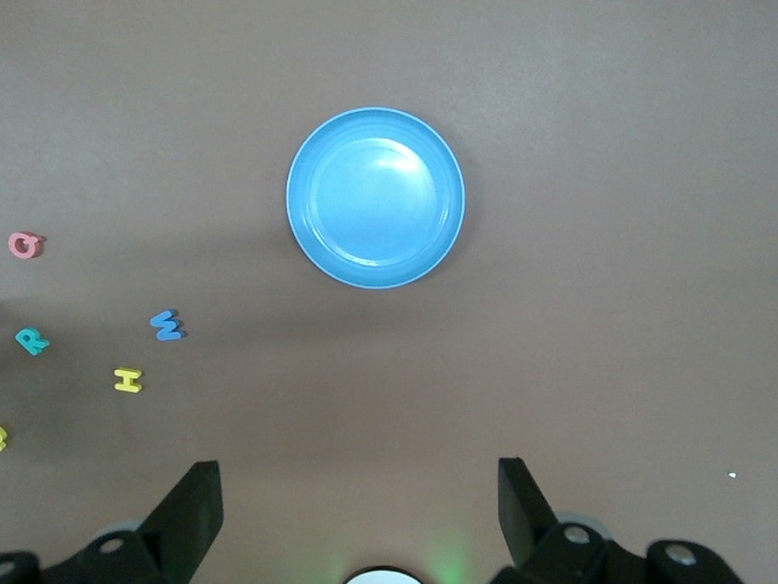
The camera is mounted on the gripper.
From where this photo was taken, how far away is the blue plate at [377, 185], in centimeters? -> Roughly 53.1 centimeters from the viewpoint.
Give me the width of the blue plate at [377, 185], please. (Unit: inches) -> roughly 7.7 inches
